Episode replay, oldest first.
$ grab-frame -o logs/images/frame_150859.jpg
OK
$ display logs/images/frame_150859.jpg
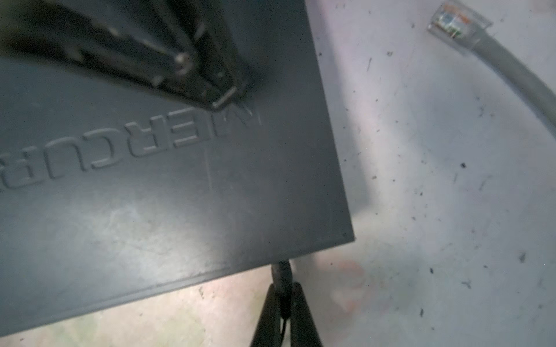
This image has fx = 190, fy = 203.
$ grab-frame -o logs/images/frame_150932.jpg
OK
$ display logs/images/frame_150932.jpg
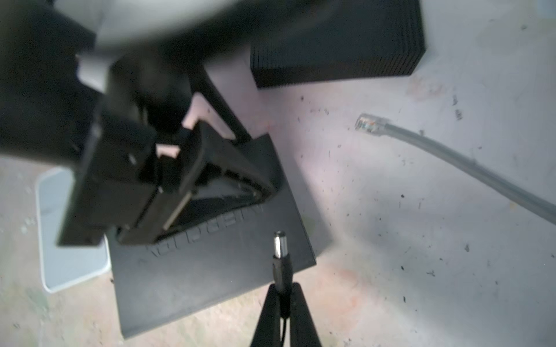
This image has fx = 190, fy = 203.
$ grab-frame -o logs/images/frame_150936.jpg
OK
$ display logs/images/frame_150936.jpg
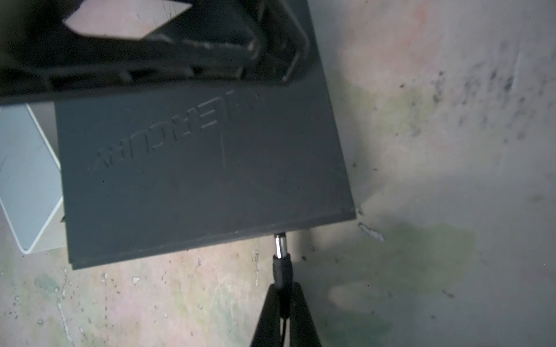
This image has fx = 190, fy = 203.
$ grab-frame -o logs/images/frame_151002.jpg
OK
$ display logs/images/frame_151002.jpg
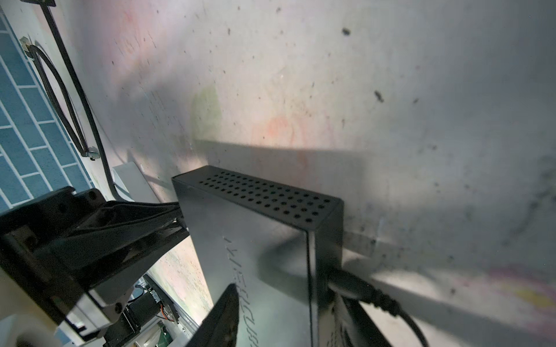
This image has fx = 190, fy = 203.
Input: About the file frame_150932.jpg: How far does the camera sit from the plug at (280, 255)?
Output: 87 millimeters.
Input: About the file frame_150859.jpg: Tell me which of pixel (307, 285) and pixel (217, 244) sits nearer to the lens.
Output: Pixel (217, 244).
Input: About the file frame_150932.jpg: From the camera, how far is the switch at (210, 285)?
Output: 147 millimeters.
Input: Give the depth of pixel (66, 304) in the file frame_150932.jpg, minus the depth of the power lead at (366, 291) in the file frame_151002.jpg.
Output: 115 millimeters.
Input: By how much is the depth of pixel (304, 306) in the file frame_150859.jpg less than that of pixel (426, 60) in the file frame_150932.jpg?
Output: 98 millimeters.
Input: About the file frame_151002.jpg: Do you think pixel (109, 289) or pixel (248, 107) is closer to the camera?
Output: Pixel (248, 107).
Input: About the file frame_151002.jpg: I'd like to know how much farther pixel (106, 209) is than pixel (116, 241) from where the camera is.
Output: 26 millimeters.
